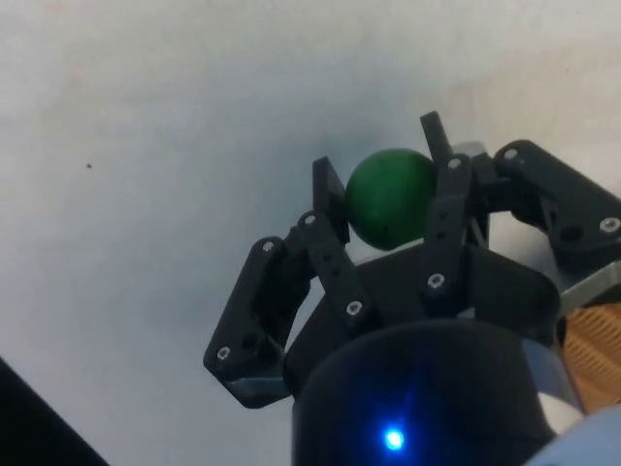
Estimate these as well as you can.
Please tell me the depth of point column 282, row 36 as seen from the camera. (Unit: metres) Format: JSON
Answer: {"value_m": 0.284}
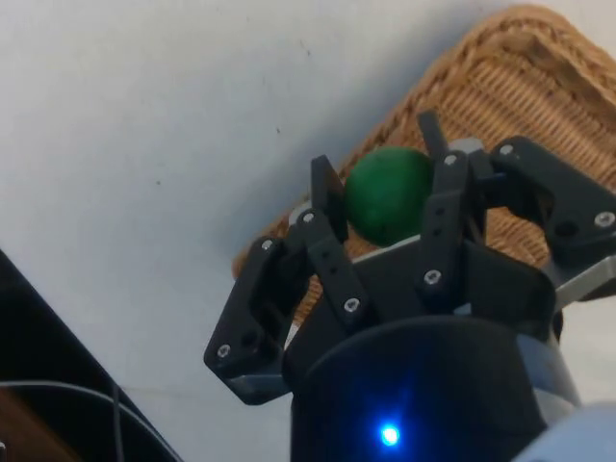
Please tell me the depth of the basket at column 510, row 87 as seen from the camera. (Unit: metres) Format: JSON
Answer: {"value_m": 0.389}
